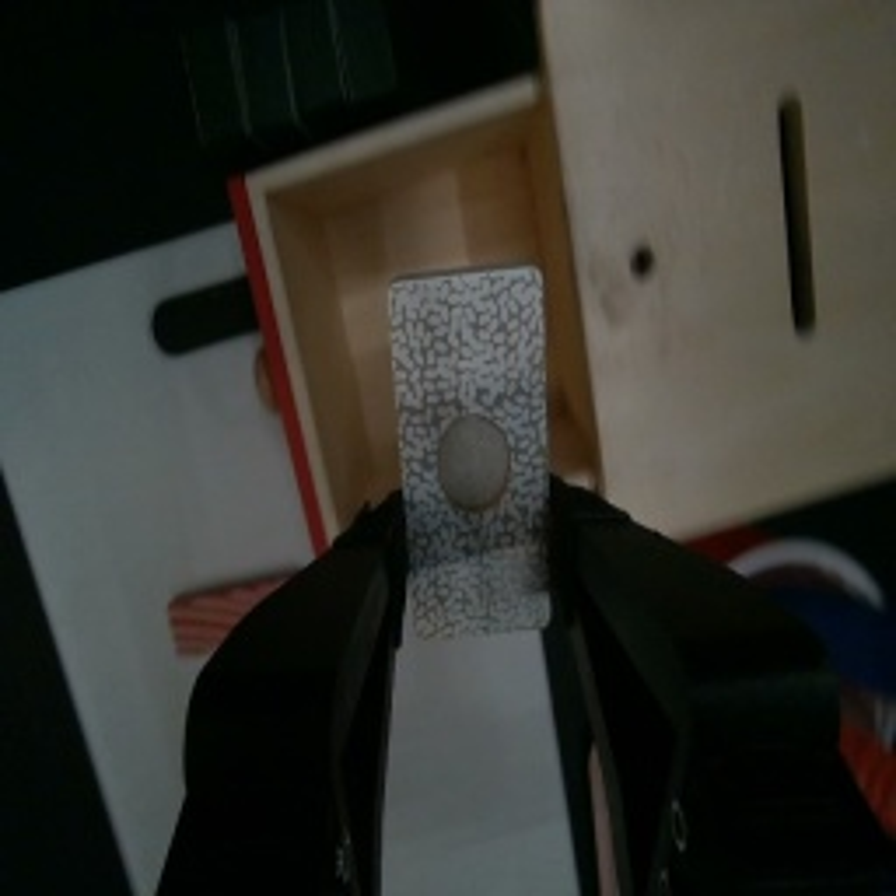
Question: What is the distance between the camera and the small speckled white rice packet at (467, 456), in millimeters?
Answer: Close to 132 millimeters.

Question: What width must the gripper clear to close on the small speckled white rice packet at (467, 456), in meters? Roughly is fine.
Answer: About 0.03 meters across.

